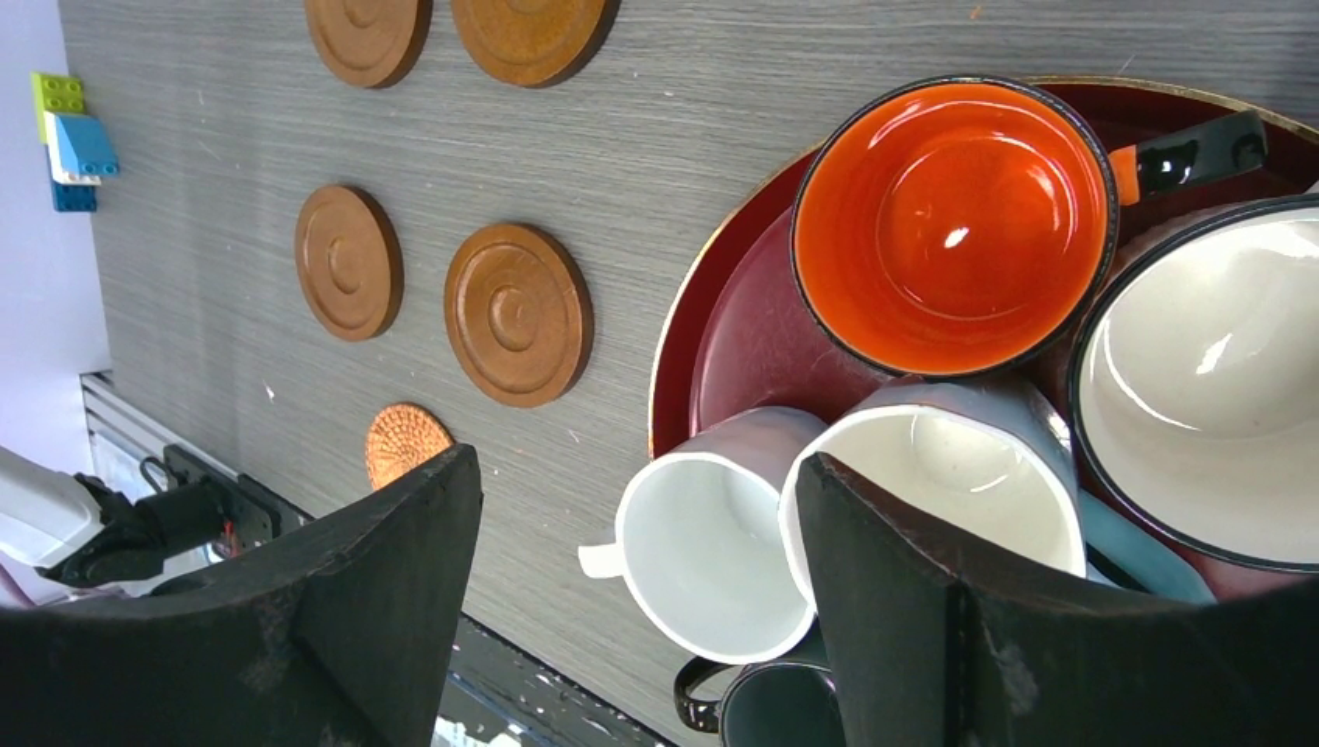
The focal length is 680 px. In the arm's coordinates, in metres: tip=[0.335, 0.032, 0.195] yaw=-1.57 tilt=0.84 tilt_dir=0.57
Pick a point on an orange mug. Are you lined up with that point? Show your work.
Orange mug: pixel (963, 193)
Spot straight below the gripper: (851, 352)
Gap right in the picture ≈ 0.043 m
Gap up in the picture ≈ 0.067 m
Picture right, in the arm's axes = (cos(yaw), sin(yaw)) = (cos(-1.57), sin(-1.57)) = (0.001, -1.000)
Picture up, in the arm's axes = (-sin(yaw), cos(yaw)) = (1.000, 0.001)
Move = gap right · picture right + gap up · picture up = 0.043 · (0.001, -1.000) + 0.067 · (1.000, 0.001) = (0.067, -0.043) m
Goal = tip + move = (0.335, 0.032) + (0.067, -0.043) = (0.402, -0.011) m
Distance to move = √(0.067² + (-0.043)²) = 0.080 m
Lined up (within 0.02 m)? 0.080 ≥ 0.02, so no
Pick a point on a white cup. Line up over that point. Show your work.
White cup: pixel (699, 559)
Spot straight below the gripper: (851, 352)
Gap right in the picture ≈ -0.049 m
Gap up in the picture ≈ -0.090 m
Picture right, in the arm's axes = (cos(yaw), sin(yaw)) = (cos(-1.57), sin(-1.57)) = (0.001, -1.000)
Picture up, in the arm's axes = (-sin(yaw), cos(yaw)) = (1.000, 0.001)
Move = gap right · picture right + gap up · picture up = -0.049 · (0.001, -1.000) + (-0.090) · (1.000, 0.001) = (-0.090, 0.049) m
Goal = tip + move = (0.335, 0.032) + (-0.090, 0.049) = (0.245, 0.081) m
Distance to move = √((-0.090)² + 0.049²) = 0.102 m
Lined up to begin with (within 0.02 m)? 0.102 ≥ 0.02, so no
